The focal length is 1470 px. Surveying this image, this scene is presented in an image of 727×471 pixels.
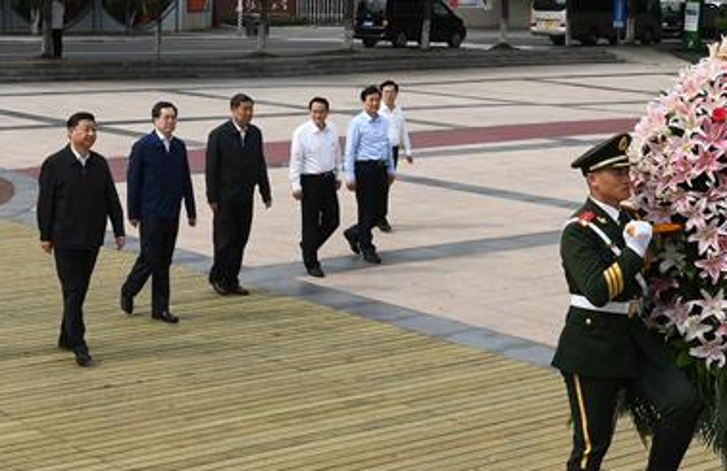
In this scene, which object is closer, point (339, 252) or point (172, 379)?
point (172, 379)

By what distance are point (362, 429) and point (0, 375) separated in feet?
8.60

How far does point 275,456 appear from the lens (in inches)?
336

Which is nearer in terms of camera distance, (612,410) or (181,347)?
(612,410)

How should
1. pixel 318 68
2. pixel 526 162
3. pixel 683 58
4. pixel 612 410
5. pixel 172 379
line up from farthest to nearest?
pixel 683 58 → pixel 318 68 → pixel 526 162 → pixel 172 379 → pixel 612 410

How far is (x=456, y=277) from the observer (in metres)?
13.8

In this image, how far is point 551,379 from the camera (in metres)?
10.4

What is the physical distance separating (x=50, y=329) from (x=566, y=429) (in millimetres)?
4220

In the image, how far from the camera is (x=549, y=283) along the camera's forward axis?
538 inches

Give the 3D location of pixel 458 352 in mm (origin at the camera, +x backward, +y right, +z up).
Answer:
(-11074, 704, -876)

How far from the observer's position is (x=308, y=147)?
43.9ft

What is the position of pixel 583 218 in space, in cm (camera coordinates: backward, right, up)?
(-658, 96, 8)

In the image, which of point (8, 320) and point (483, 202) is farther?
point (483, 202)

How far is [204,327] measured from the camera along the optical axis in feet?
38.0

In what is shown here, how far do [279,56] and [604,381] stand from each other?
120 feet

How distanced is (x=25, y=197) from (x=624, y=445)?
10.1 m

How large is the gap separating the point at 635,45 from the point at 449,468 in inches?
1846

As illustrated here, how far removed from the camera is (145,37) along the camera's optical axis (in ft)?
188

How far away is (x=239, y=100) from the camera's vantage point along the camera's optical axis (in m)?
12.1

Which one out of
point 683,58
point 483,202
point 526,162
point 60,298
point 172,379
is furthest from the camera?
point 683,58

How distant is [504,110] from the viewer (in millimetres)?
30994

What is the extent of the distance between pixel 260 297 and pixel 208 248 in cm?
217

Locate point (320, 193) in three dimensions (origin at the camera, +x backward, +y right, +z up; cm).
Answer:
(-1357, -40, 39)
